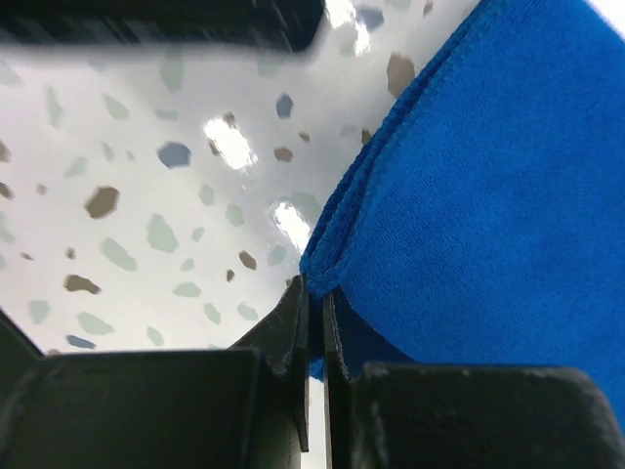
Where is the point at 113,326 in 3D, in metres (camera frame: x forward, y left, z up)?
(0.204, 0.111, -0.046)

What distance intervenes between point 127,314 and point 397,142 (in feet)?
0.532

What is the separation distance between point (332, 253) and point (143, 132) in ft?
0.368

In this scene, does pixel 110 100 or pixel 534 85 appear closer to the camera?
pixel 534 85

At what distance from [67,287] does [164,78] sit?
121 mm

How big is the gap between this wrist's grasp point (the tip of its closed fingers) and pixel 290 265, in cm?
3.9

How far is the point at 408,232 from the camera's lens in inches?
6.02

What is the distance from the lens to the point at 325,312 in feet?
0.346

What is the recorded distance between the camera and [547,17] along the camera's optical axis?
0.461 feet

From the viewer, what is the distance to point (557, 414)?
1.19 inches

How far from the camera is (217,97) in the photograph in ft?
0.563

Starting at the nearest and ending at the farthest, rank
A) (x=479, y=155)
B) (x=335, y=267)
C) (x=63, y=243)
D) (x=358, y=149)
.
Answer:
(x=335, y=267) → (x=479, y=155) → (x=358, y=149) → (x=63, y=243)

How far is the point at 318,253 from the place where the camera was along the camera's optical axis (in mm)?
135

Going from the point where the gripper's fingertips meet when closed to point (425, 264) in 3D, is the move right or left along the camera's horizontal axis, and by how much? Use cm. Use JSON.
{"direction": "right", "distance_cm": 4.4}

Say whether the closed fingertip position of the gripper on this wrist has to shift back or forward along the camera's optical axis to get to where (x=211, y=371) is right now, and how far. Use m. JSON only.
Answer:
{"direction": "back", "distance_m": 0.117}

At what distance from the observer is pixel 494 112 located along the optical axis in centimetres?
14.6

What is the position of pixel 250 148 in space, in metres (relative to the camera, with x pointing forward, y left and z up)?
(0.175, 0.032, 0.042)

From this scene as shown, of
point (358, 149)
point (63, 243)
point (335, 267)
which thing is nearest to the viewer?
point (335, 267)

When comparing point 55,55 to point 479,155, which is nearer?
point 479,155

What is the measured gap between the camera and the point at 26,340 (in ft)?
0.691

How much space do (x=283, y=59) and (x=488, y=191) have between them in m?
0.102

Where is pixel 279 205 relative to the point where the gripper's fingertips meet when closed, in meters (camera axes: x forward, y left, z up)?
(0.031, 0.017, 0.034)

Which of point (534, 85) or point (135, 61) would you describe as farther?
point (135, 61)

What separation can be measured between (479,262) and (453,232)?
1.7 centimetres

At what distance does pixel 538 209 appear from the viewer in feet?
0.506

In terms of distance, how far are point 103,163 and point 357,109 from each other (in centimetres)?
12.4

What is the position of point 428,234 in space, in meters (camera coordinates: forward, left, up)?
(0.154, -0.043, 0.003)
